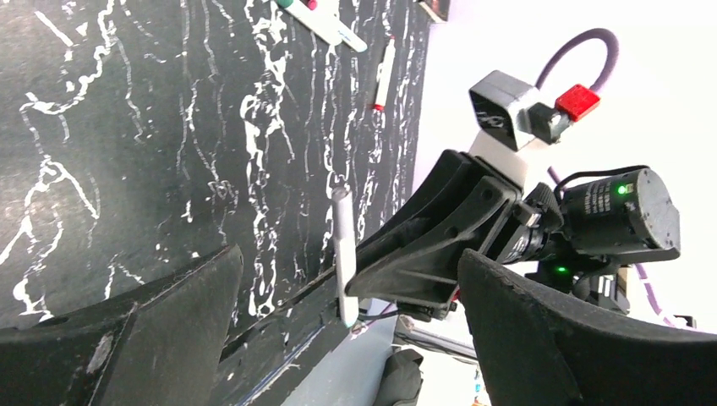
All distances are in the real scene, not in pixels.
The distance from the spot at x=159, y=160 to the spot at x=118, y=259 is 65 mm.
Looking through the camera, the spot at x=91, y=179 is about 196 mm away.
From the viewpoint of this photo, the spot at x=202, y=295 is 112 mm away.
